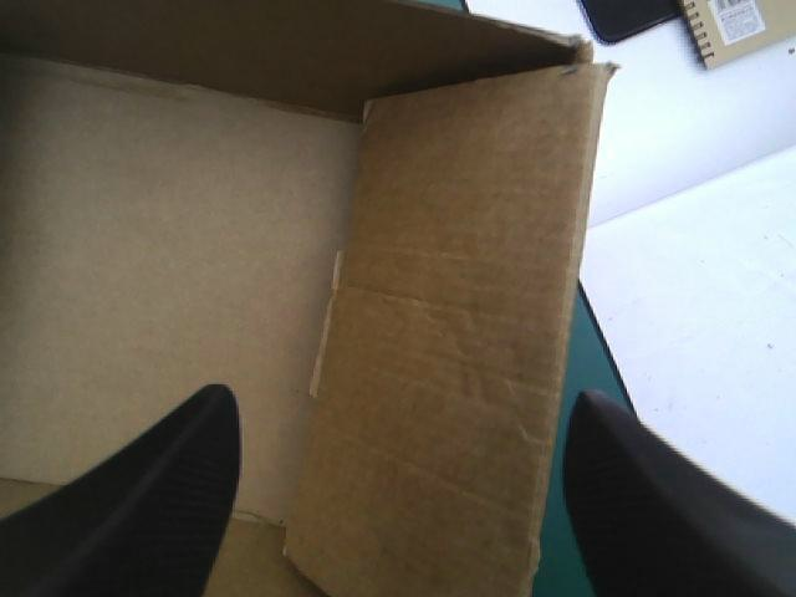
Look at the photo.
The box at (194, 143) sits 0.193 meters from the gripper's fingertips.
